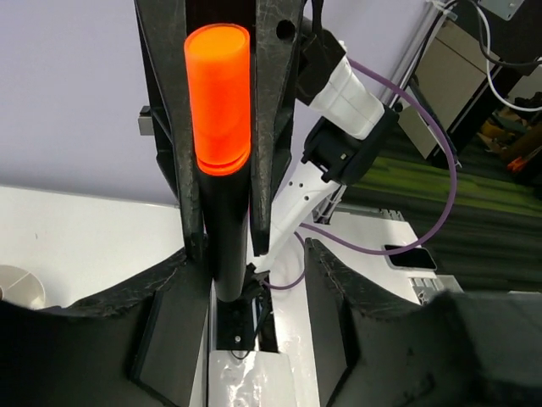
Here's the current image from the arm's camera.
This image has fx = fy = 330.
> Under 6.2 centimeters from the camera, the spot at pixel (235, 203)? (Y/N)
N.
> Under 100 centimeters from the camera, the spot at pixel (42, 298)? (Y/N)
Y.
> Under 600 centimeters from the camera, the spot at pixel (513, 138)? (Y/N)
Y.
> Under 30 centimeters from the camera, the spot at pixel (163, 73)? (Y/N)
Y.
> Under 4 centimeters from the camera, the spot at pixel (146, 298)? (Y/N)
N.
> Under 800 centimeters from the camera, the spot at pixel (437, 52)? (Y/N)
Y.
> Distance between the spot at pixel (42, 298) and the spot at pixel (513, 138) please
502.1 centimeters.
